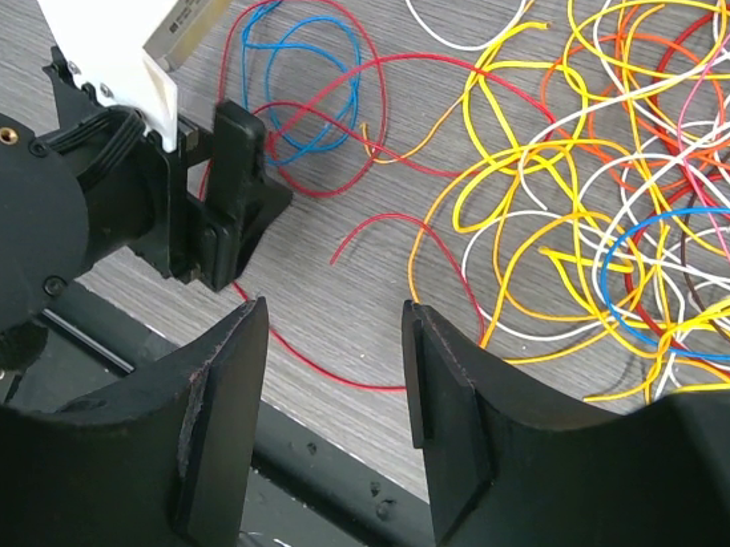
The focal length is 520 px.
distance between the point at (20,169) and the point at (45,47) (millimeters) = 323
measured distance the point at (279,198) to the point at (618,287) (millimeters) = 190
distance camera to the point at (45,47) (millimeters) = 376
